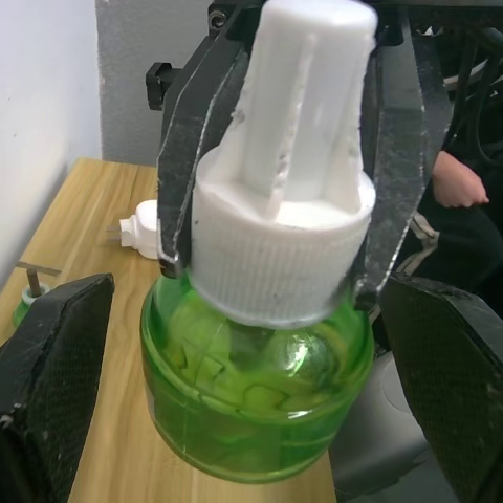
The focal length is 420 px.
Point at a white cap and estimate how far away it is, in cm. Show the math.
Location: (255, 175)
Edge pixels: (201, 160), (362, 165)
Span in the image = sqrt((362 - 201)^2 + (165 - 160)^2) = 161 px
Real span ≈ 2.6 cm
Distance from the camera = focal length * real span / span in the image = 420 * 2.6 / 161 = 6.8 cm
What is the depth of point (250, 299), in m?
0.069
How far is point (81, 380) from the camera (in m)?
0.077
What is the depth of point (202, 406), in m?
0.082
